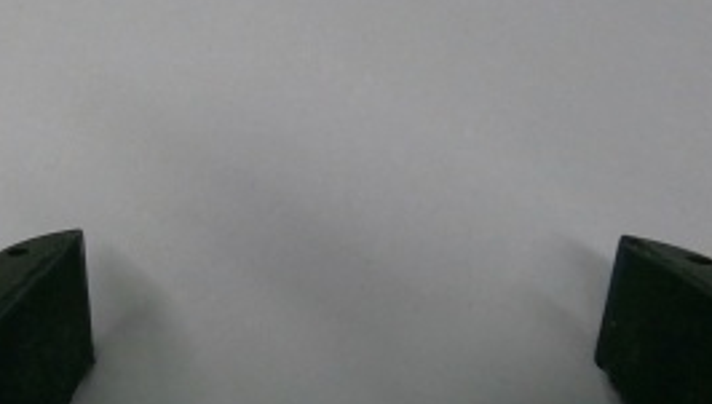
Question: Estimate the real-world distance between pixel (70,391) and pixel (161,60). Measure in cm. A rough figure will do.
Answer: Around 7cm

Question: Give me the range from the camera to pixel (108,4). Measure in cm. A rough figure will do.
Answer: Around 13cm

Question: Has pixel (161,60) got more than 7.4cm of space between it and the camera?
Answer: Yes

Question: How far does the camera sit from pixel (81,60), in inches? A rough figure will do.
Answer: Around 5in

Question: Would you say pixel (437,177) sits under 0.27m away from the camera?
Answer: Yes

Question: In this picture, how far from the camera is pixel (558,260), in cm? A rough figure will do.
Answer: Around 11cm

